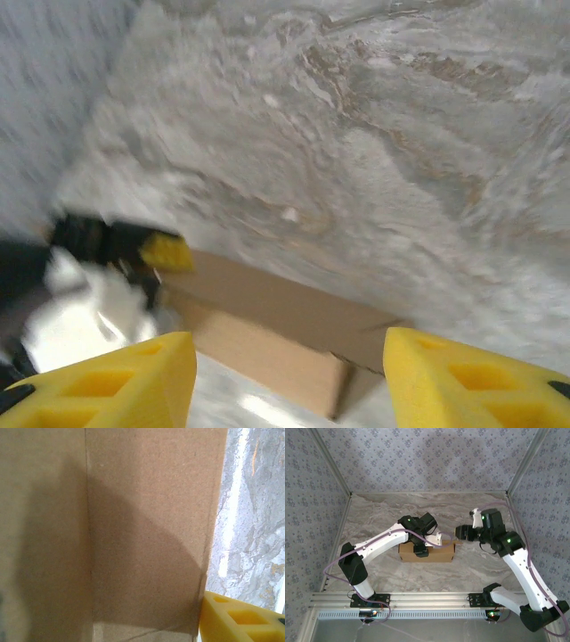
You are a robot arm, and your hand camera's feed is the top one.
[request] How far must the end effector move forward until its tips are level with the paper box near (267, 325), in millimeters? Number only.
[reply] 98
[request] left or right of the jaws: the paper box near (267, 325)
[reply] left
